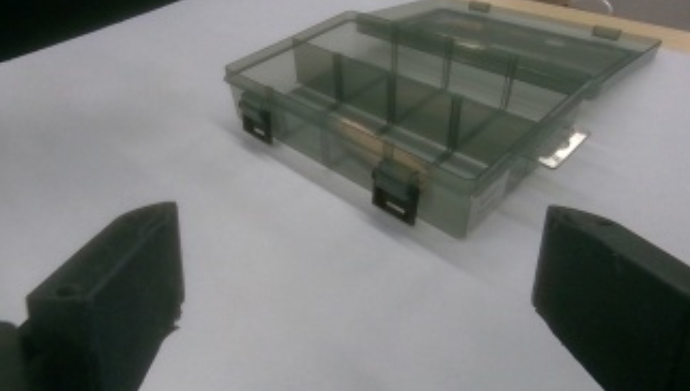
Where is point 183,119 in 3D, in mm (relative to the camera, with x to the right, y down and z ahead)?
(-123, -58, 348)

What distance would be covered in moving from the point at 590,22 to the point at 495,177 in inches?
13.65

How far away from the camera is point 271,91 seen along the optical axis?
28.8 cm

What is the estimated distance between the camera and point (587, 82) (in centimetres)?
28.4

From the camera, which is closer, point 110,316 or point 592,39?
point 110,316

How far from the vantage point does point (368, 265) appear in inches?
9.29

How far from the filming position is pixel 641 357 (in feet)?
0.24

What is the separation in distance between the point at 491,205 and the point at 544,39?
223 mm

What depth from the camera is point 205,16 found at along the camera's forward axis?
0.50 metres

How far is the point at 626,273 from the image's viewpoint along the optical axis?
0.08 metres

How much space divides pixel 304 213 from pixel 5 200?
0.650 ft

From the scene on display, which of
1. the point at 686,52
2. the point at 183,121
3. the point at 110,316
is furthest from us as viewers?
the point at 686,52

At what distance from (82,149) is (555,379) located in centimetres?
32.4

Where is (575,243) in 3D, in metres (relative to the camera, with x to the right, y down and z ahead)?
(0.041, 0.009, 0.087)

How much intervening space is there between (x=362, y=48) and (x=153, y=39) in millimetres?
221

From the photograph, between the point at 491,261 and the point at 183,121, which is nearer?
the point at 491,261

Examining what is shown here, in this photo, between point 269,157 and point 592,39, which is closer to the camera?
point 269,157

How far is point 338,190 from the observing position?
0.28 m

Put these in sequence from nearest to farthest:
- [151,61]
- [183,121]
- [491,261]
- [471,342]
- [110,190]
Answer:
[471,342] < [491,261] < [110,190] < [183,121] < [151,61]

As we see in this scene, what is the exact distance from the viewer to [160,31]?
47.5cm

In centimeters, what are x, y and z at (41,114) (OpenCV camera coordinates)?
(-24.8, -6.6, 36.5)

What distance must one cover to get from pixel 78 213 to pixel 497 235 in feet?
0.80

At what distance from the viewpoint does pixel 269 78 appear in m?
0.35
